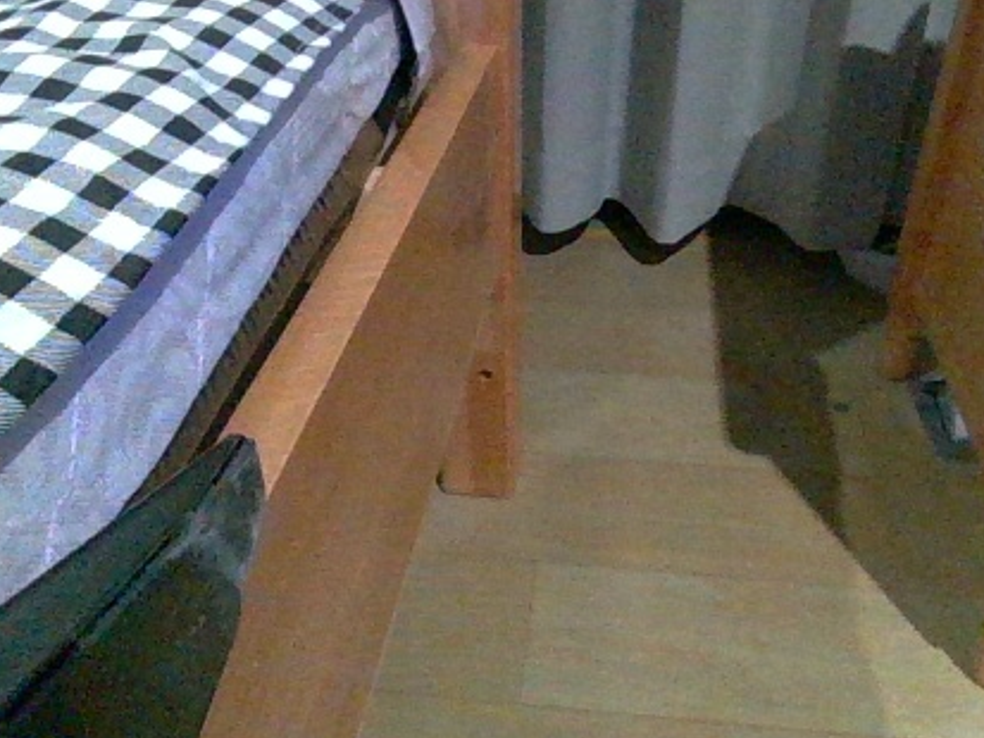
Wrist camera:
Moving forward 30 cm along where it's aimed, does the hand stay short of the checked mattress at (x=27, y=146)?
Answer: No.
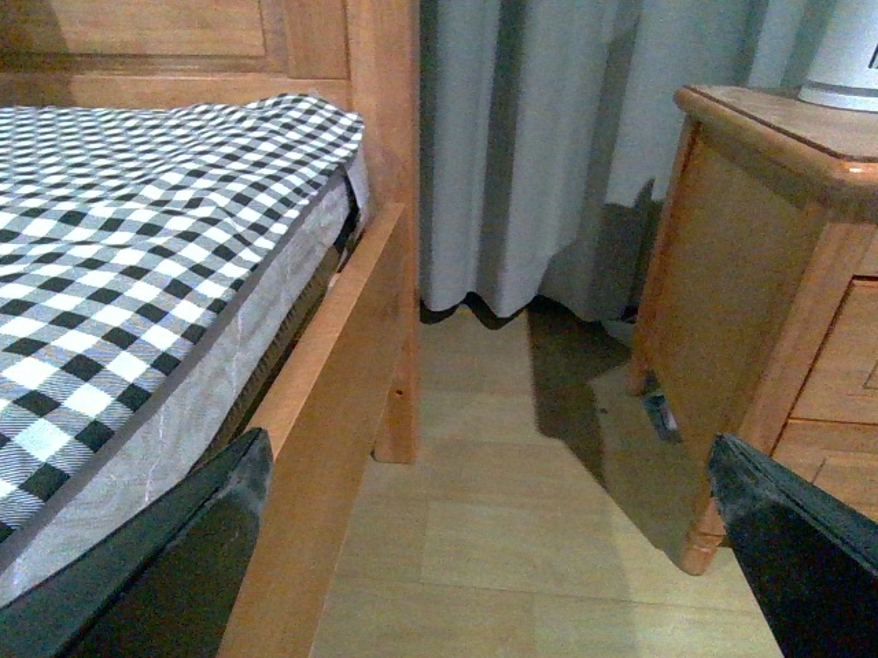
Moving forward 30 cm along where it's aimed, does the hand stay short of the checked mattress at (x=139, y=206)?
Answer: No.
